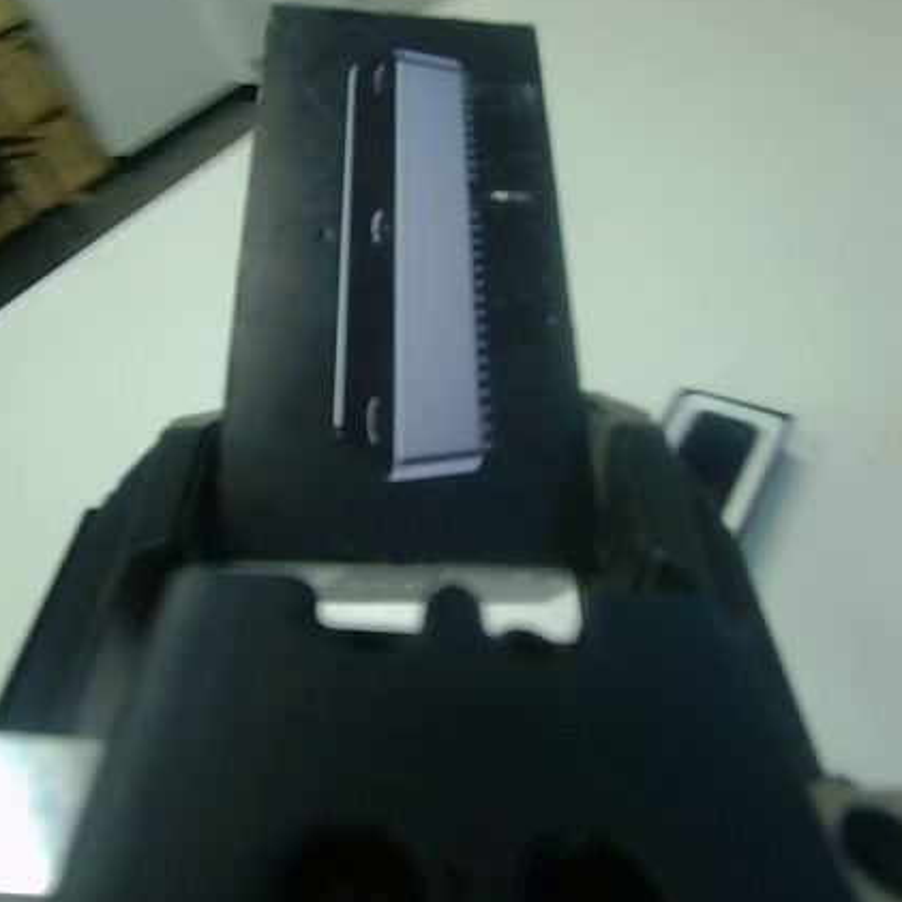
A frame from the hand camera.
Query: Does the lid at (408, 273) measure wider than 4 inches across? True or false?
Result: False
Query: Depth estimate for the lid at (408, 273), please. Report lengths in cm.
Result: 10.5 centimetres
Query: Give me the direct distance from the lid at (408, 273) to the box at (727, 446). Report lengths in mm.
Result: 215 millimetres
